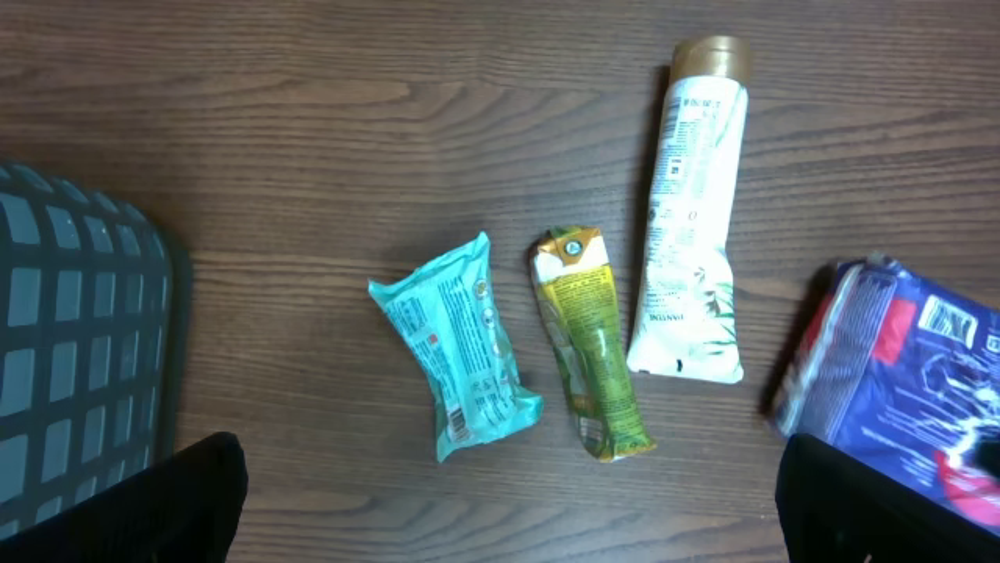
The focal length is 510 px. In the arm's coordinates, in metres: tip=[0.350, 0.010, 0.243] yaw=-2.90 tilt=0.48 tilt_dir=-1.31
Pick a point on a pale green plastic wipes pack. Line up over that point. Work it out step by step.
Pale green plastic wipes pack: at (439, 305)
Where the gripper would land: (503, 346)
Gap right in the image ≈ -0.040 m
Gap up in the image ≈ 0.024 m
Image right, in the arm's axes = (cos(yaw), sin(yaw)) = (cos(-2.90), sin(-2.90)) = (-0.971, -0.239)
Image up, in the arm's axes = (-sin(yaw), cos(yaw)) = (0.239, -0.971)
Move = gap right × image right + gap up × image up = -0.040 × (-0.971, -0.239) + 0.024 × (0.239, -0.971) = (0.045, -0.014) m
Goal = tip + move = (0.350, 0.010) + (0.045, -0.014) = (0.395, -0.004) m
Length of the move = √(0.045² + (-0.014)²) = 0.047 m
Already lined up (within 0.02 m)? 0.047 ≥ 0.02, so no
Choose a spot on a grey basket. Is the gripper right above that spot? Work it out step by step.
Grey basket: at (88, 282)
Where the gripper would land: (503, 346)
Gap right in the image ≈ -0.199 m
Gap up in the image ≈ 0.036 m
Image right, in the arm's axes = (cos(yaw), sin(yaw)) = (cos(-2.90), sin(-2.90)) = (-0.971, -0.239)
Image up, in the arm's axes = (-sin(yaw), cos(yaw)) = (0.239, -0.971)
Move = gap right × image right + gap up × image up = -0.199 × (-0.971, -0.239) + 0.036 × (0.239, -0.971) = (0.202, 0.013) m
Goal = tip + move = (0.350, 0.010) + (0.202, 0.013) = (0.552, 0.023) m
Length of the move = √(0.202² + 0.013²) = 0.202 m
Lined up (within 0.02 m)? 0.202 ≥ 0.02, so no
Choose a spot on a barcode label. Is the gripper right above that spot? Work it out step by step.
Barcode label: at (946, 321)
Where the gripper would land: (503, 346)
Gap right in the image ≈ 0.247 m
Gap up in the image ≈ 0.020 m
Image right, in the arm's axes = (cos(yaw), sin(yaw)) = (cos(-2.90), sin(-2.90)) = (-0.971, -0.239)
Image up, in the arm's axes = (-sin(yaw), cos(yaw)) = (0.239, -0.971)
Move = gap right × image right + gap up × image up = 0.247 × (-0.971, -0.239) + 0.020 × (0.239, -0.971) = (-0.235, -0.078) m
Goal = tip + move = (0.350, 0.010) + (-0.235, -0.078) = (0.115, -0.068) m
Length of the move = √((-0.235)² + (-0.078)²) = 0.248 m
Lined up (within 0.02 m)? 0.248 ≥ 0.02, so no
